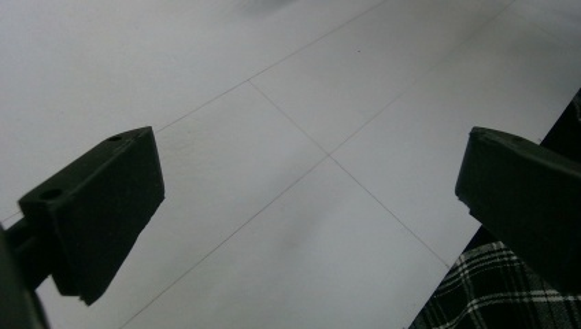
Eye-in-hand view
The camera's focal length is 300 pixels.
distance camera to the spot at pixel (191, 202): 7.5 in
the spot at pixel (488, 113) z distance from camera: 10.2 in
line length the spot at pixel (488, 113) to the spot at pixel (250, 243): 9.1 in
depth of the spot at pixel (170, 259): 6.8 in
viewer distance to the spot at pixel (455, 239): 7.8 in
